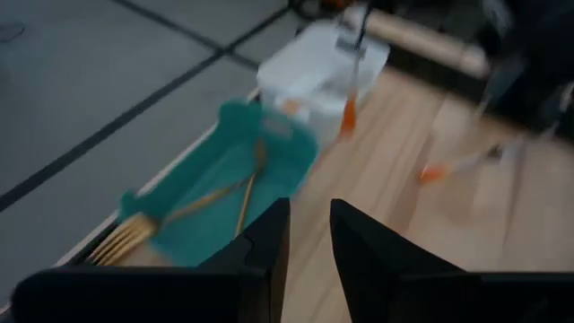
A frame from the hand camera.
the gold fork located at (x=138, y=228) offset left or right of the gripper (m; count right as positive): -0.148
forward gap from the gripper tips along the tool axis to the gold fork located at (x=138, y=228) (m): 0.132
vertical error from the tool axis to the gold fork located at (x=138, y=228), wrist view (m; positive means down): 0.090
